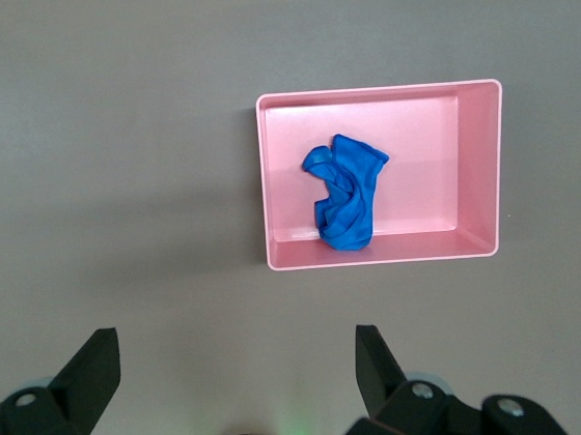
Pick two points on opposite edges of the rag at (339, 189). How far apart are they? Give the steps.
True size ≈ 16.3 cm
Edge pixels: (328, 243), (350, 138)
Apparent size = √((350 − 328)² + (243 − 138)²) = 107 px
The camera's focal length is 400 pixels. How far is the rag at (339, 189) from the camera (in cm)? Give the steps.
Depth = focal length × true size / apparent size = 400 × 16.3 / 107 = 60.9 cm
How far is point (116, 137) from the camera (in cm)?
62.6
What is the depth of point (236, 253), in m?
0.655
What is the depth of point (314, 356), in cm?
68.3
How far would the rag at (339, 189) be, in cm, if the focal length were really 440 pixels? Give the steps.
Depth = focal length × true size / apparent size = 440 × 16.3 / 107 = 67.0 cm
